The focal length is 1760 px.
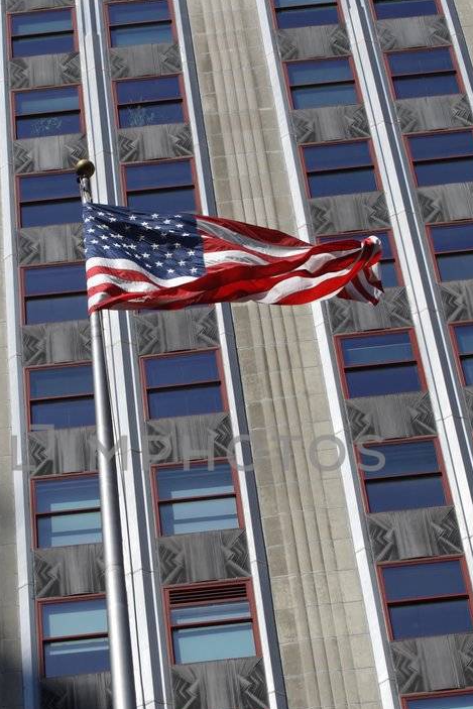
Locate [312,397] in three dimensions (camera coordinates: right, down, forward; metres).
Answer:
(1.91, 1.10, 44.62)

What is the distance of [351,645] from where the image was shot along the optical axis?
40.1 metres

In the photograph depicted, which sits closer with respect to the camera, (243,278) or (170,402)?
(243,278)

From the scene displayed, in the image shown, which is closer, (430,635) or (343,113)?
(430,635)

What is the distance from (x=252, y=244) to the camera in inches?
1126

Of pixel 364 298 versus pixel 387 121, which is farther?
pixel 387 121

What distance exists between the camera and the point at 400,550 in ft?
136

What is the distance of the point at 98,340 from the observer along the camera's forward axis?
26.9m

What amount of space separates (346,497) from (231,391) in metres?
4.26

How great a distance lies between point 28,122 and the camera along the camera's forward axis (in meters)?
51.4

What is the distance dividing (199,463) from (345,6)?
1772 cm

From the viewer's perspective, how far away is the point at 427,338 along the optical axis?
45731mm

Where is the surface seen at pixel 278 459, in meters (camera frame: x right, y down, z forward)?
(1.04, 2.59, 43.40)

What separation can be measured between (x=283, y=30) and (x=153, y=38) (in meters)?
3.93

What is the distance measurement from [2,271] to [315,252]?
2026cm

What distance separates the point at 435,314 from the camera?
4606 centimetres

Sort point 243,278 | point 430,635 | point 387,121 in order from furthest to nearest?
1. point 387,121
2. point 430,635
3. point 243,278

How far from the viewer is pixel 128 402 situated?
146 ft

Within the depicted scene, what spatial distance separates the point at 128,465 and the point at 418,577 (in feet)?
24.7

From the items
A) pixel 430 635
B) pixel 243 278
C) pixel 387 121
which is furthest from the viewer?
pixel 387 121

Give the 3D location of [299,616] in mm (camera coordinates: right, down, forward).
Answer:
(1454, 6080, 40639)

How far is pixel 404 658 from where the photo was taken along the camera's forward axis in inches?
1562

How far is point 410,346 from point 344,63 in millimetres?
10911
